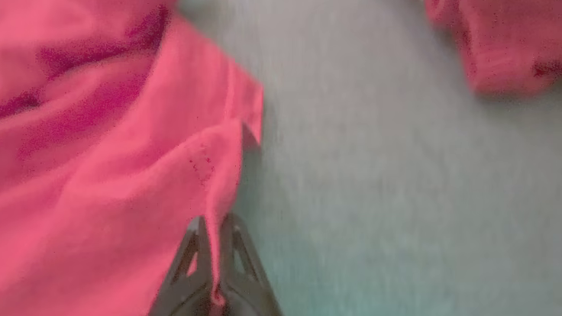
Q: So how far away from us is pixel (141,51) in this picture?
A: 16.9cm
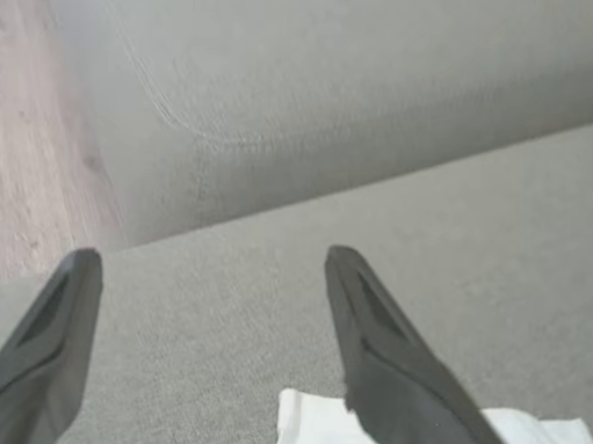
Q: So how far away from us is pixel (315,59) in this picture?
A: 51.1cm
